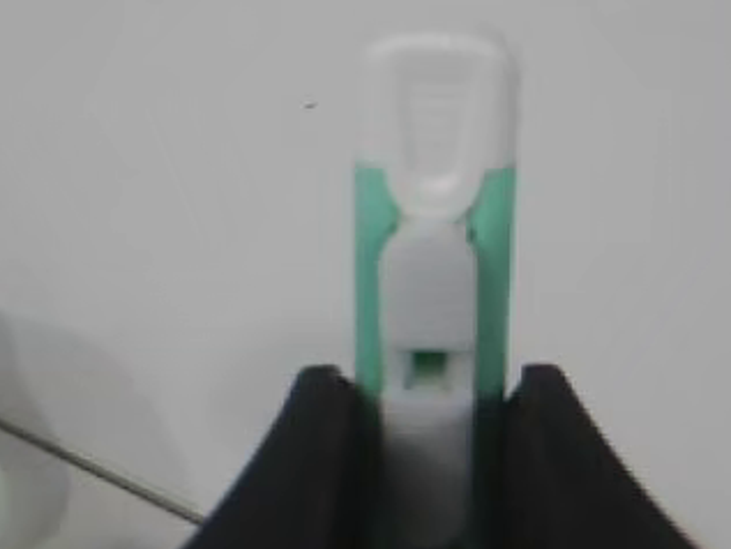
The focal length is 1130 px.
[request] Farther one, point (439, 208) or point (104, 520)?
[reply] point (104, 520)
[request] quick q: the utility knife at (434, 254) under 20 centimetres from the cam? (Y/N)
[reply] Y
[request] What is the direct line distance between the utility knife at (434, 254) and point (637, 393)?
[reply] 26.1 centimetres
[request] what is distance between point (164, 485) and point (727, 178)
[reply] 22.5 centimetres
